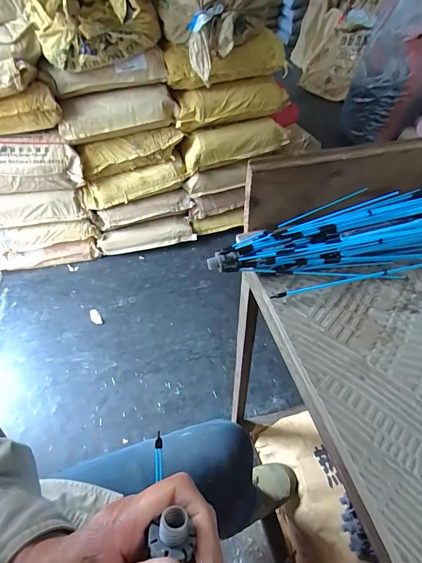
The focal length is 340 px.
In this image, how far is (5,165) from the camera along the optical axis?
112.6 cm

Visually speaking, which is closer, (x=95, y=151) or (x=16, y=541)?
(x=16, y=541)

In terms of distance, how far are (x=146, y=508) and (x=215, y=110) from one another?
50.21 inches

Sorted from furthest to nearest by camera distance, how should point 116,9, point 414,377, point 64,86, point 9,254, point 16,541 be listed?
point 9,254
point 64,86
point 116,9
point 414,377
point 16,541

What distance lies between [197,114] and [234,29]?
27.2 centimetres

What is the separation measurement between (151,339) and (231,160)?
30.03 inches

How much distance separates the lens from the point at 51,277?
56.54 inches

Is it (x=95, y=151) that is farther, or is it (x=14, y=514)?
(x=95, y=151)

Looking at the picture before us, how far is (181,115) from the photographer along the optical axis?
3.937 feet

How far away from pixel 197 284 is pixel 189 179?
420 mm

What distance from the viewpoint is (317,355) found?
0.34 meters

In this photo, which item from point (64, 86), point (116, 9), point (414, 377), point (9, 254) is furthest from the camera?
point (9, 254)

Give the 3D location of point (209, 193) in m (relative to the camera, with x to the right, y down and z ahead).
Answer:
(-0.006, -0.366, 1.426)

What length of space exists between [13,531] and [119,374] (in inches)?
37.41

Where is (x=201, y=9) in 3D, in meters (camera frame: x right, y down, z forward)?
(-0.027, -0.804, 1.016)

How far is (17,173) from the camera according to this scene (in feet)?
3.77

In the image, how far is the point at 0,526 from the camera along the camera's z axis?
0.22m

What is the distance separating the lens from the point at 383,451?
0.918ft

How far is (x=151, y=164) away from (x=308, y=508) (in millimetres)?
1184

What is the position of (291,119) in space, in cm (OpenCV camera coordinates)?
(38.1, -76.9, 163.1)

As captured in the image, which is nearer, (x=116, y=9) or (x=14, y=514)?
(x=14, y=514)

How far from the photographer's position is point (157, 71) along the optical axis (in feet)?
3.68

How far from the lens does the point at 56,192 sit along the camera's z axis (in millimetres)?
1265
